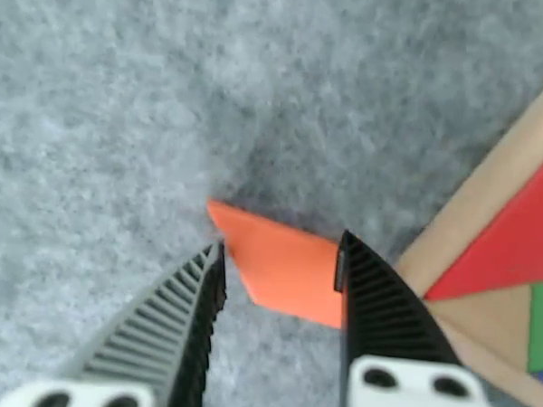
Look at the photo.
how far away is the surface at x=261, y=126 from the camera in this shot
Roughly is fine.
About 12 cm.

Guess how far the surface at x=86, y=203 is from the lens. Roughly is fine.
About 13 cm.

Kindly provide the distance between the surface at x=86, y=203 and the surface at x=227, y=154. Roughly is fine.
About 5 cm.

